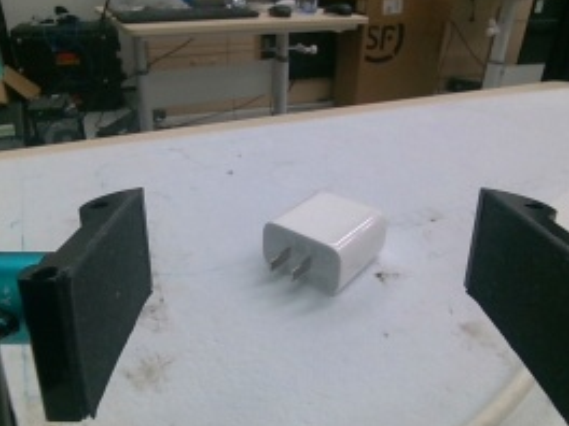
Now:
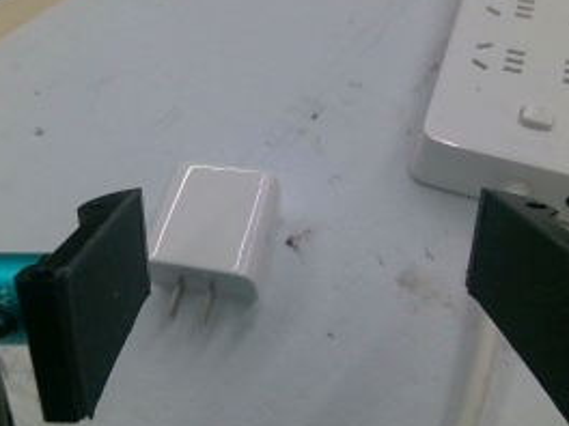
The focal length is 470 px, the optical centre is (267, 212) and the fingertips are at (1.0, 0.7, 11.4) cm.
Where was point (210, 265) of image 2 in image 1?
[316, 237]
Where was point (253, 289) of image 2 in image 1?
[338, 270]
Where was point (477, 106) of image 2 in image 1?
out of view
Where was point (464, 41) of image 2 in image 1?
out of view
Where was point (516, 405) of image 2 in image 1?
out of view
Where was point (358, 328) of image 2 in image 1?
[412, 340]
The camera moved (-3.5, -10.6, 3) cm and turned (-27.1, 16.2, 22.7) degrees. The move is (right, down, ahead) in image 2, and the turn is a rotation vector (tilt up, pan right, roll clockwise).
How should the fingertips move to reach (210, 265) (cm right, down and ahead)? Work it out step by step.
Match in image 1: (316, 237)
Lens distortion: small
Corrected for the turn = (316, 237) rotated by (27.1, -16.2, -22.7) degrees = (140, 10)
Disparity in y = 10 - 265 = -255 px
Pixels from centre = 10 - 212 = -202 px
Depth = (focal length * move down - pixels from centre * move ahead) / disparity = (470 * (-10.6) - (-202) * 3) / (-255) = (-4982 - (-606)) / (-255) = -4376 / (-255) = 17.2 cm
Right of the camera = (x - centre x) * depth / focal length = (210 - 267) * 17.2 / 470 = -2.1 cm
Down from the camera = (y - centre y) * depth / focal length = (265 - 212) * 17.2 / 470 = 1.9 cm
Offset = (right, down, depth) - fingertips = (-2.1, 1.9, 17.2) - (1.0, 0.7, 11.4) = (-3.1, 1.2, 5.8) cm
Between the fingers? no
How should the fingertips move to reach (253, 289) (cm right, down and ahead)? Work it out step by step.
Match in image 1: (338, 270)
Lens distortion: small
Corrected for the turn = (338, 270) rotated by (27.1, -16.2, -22.7) degrees = (177, 38)
Disparity in y = 38 - 289 = -251 px
Pixels from centre = 38 - 212 = -174 px
Depth = (focal length * move down - pixels from centre * move ahead) / disparity = (470 * (-10.6) - (-174) * 3) / (-251) = (-4982 - (-522)) / (-251) = -4460 / (-251) = 17.8 cm
Right of the camera = (x - centre x) * depth / focal length = (253 - 267) * 17.8 / 470 = -0.5 cm
Down from the camera = (y - centre y) * depth / focal length = (289 - 212) * 17.8 / 470 = 2.9 cm
Offset = (right, down, depth) - fingertips = (-0.5, 2.9, 17.8) - (1.0, 0.7, 11.4) = (-1.5, 2.2, 6.4) cm
Between the fingers? no
